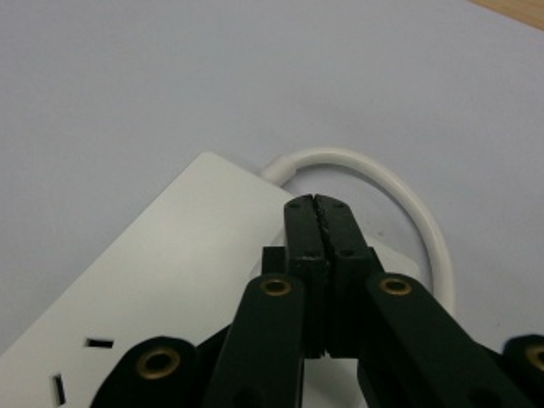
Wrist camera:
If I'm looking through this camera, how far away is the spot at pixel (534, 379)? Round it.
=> Maybe 0.05 m.
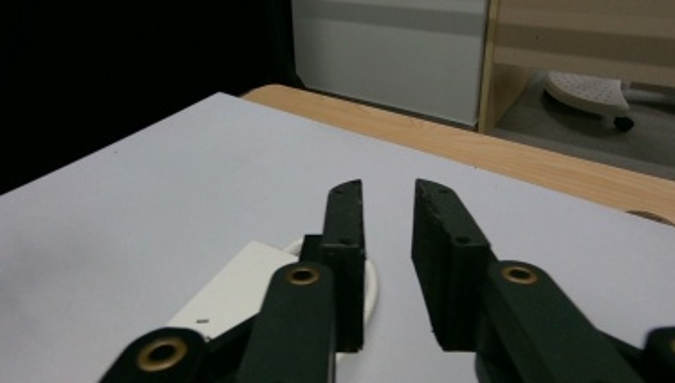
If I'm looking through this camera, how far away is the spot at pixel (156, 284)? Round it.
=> Maybe 0.30 m.
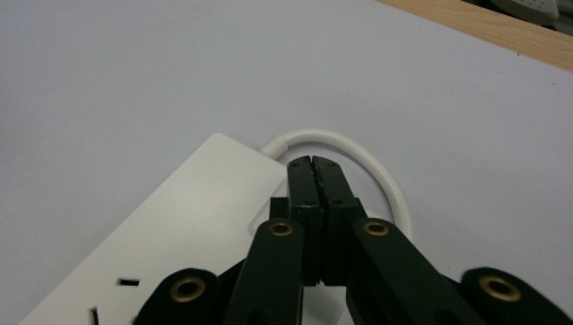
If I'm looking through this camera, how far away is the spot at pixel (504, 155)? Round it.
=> Maybe 0.16 m.
